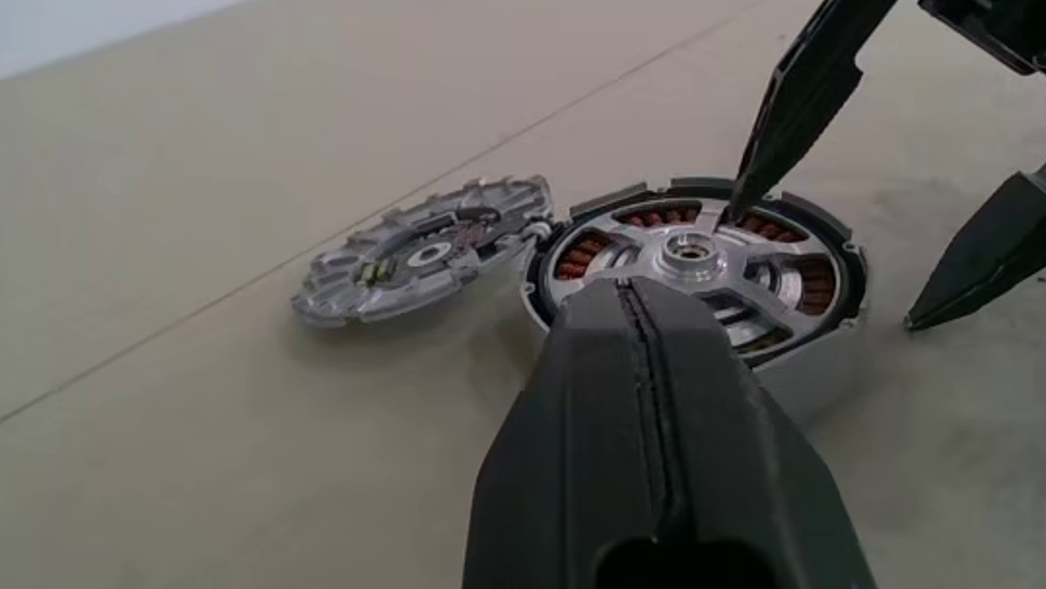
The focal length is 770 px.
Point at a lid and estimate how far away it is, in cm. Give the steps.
Location: (407, 263)
Edge pixels: (293, 308), (550, 196)
Size in pixels = √((550 - 293)² + (308 - 196)²) = 280 px
True size ≈ 9.2 cm
Depth = focal length · true size / size in pixels = 770 · 9.2 / 280 = 25.3 cm
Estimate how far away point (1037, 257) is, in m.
0.196
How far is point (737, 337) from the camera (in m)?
0.191
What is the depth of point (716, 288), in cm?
20.3
